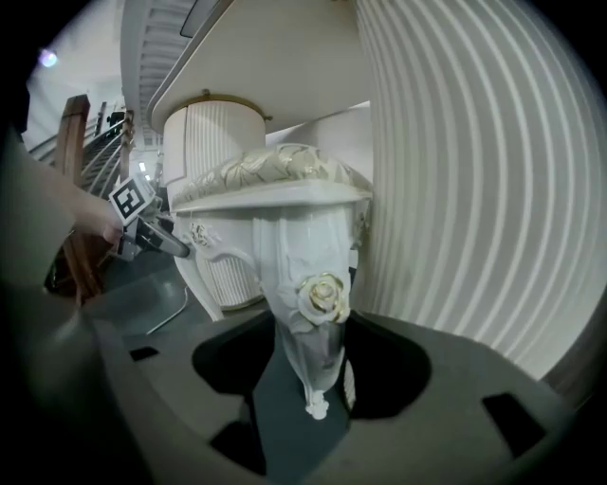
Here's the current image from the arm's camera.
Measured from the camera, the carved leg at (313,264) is three inches away.
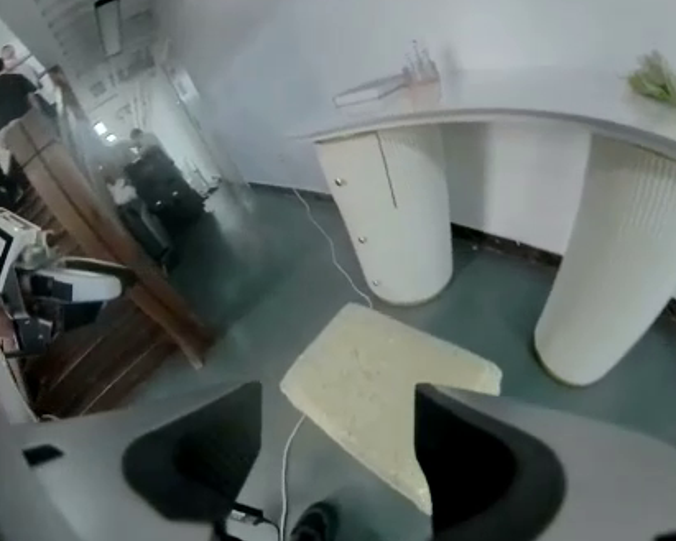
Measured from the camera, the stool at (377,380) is seventeen inches away.
